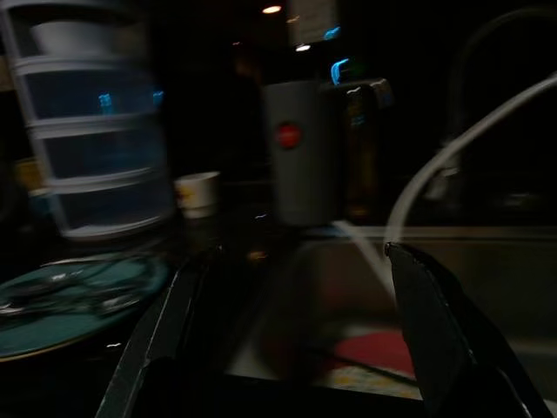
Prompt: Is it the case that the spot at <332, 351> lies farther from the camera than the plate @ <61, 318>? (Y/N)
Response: Y

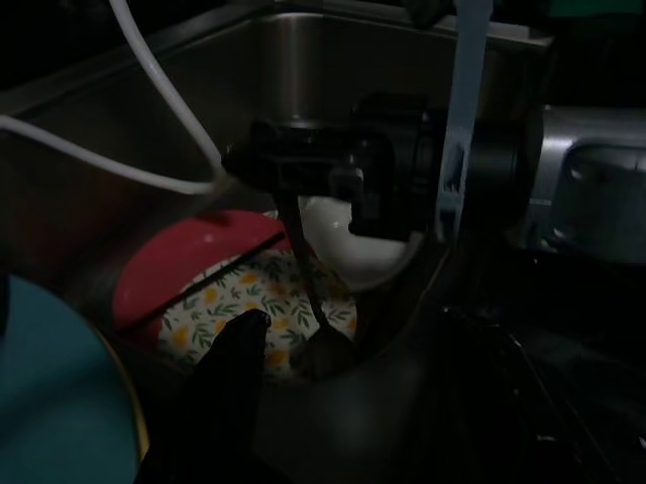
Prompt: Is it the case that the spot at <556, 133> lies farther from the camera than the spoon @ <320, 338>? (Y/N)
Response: N

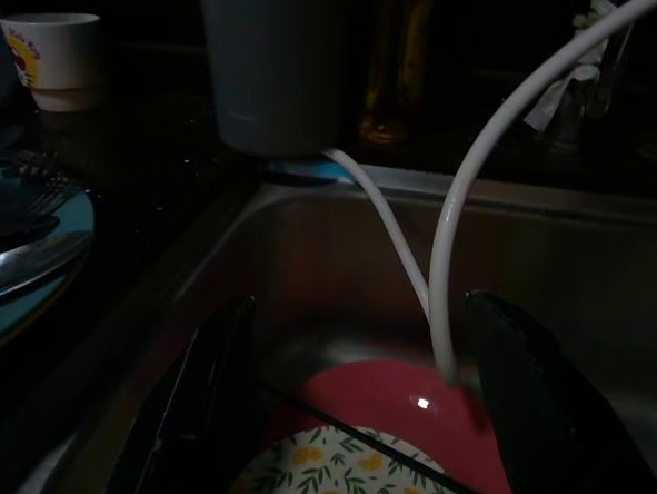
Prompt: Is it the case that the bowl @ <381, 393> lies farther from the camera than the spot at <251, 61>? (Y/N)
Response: Y

